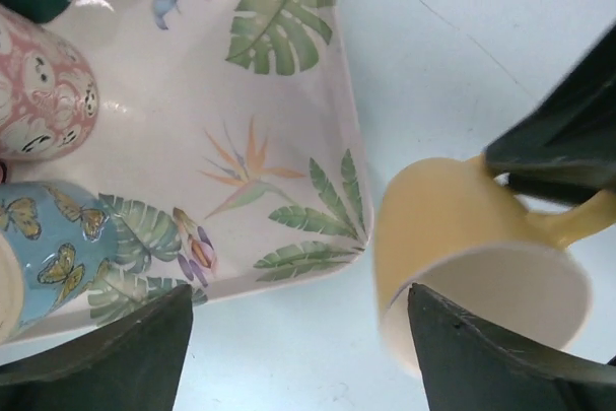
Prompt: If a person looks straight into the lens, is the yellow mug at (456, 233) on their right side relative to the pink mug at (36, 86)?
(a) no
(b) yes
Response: a

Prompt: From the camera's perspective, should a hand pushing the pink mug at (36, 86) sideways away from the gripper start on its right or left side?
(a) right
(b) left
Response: a

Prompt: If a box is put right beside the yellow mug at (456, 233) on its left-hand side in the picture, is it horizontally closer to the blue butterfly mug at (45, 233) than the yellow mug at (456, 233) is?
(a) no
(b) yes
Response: b

